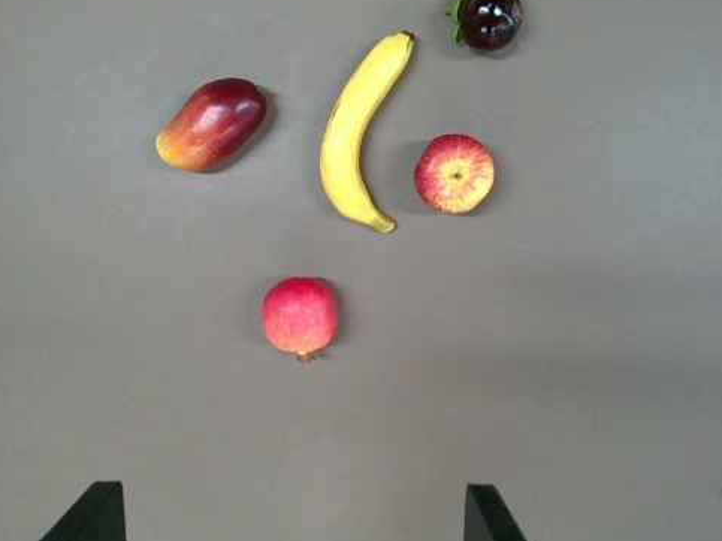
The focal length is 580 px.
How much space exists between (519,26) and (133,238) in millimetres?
448

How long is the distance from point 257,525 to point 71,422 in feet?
0.846

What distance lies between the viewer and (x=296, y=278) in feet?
1.932

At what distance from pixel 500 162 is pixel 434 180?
94 mm

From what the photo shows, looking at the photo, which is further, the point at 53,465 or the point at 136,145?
the point at 53,465

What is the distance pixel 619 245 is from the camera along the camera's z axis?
59.4cm

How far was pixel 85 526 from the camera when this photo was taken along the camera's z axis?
121 millimetres

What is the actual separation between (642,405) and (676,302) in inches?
4.44

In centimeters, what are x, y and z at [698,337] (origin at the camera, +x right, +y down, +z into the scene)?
(34.2, 6.8, 59.9)

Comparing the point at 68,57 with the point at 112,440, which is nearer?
the point at 68,57

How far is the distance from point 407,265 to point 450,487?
25.6 cm

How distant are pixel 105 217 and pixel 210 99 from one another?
0.633ft

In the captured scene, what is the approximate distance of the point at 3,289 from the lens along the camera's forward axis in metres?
0.657

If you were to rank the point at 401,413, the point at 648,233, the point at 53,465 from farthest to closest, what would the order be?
the point at 53,465 → the point at 401,413 → the point at 648,233

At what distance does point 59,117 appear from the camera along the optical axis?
0.624 metres

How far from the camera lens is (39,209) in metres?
0.640

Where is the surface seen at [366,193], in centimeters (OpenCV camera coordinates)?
(0.5, -7.7, 58.6)

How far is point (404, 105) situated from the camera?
0.594m

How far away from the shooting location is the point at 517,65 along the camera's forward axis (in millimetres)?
580

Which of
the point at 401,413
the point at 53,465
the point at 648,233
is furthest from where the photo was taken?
the point at 53,465

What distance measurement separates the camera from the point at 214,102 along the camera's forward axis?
1.819 feet

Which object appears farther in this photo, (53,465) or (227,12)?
(53,465)

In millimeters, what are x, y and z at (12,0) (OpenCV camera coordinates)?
(-374, -290, 611)
